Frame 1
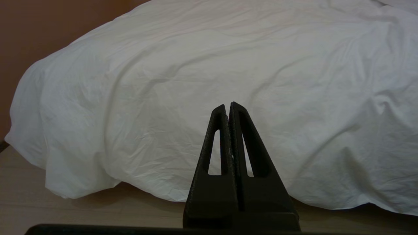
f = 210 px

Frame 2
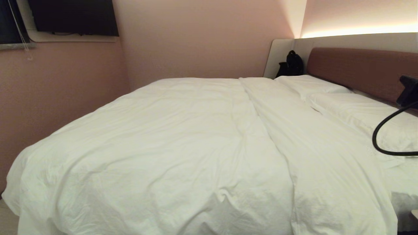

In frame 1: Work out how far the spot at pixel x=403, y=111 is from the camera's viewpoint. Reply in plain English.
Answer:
Seen from the camera, the spot at pixel x=403, y=111 lies at a depth of 44.6 centimeters.
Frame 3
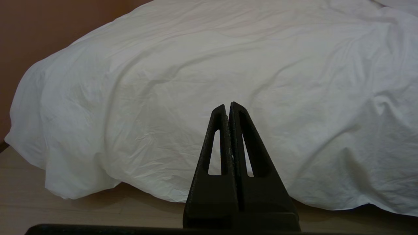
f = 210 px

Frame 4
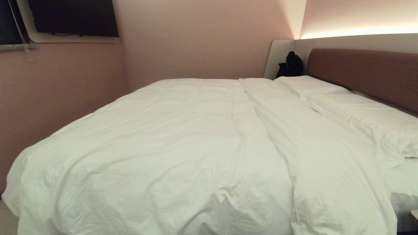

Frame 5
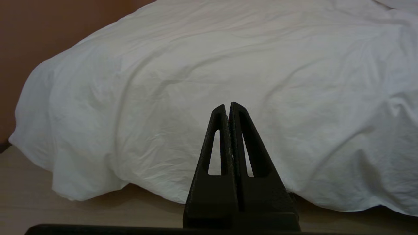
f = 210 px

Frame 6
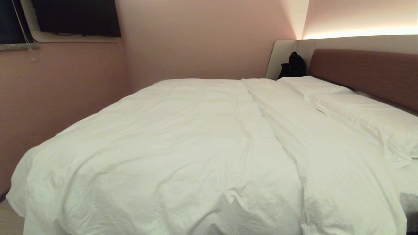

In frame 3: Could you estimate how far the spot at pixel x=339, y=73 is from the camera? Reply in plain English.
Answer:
The spot at pixel x=339, y=73 sits 47.8 centimeters from the camera.
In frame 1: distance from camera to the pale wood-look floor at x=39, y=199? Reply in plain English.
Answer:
The depth of the pale wood-look floor at x=39, y=199 is 90.6 centimeters.
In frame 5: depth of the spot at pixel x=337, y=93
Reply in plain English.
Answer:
The camera is separated from the spot at pixel x=337, y=93 by 47.2 centimeters.
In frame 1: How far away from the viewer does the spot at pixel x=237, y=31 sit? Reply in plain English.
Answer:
The spot at pixel x=237, y=31 has a depth from the camera of 59.1 centimeters.
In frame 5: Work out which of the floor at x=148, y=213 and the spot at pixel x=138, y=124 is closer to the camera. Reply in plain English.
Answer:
Between the floor at x=148, y=213 and the spot at pixel x=138, y=124, the one more in the foreground is the spot at pixel x=138, y=124.
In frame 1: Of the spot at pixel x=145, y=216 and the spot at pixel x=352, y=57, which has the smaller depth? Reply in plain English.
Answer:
Checking the spot at pixel x=145, y=216 against the spot at pixel x=352, y=57, the one with less depth is the spot at pixel x=352, y=57.
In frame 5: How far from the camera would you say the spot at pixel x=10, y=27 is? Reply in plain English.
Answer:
Relative to the camera, the spot at pixel x=10, y=27 sits at a depth of 120.5 centimeters.
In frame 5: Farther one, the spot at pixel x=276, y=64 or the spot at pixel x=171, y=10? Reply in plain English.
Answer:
For the spot at pixel x=276, y=64 versus the spot at pixel x=171, y=10, the deeper object is the spot at pixel x=171, y=10.
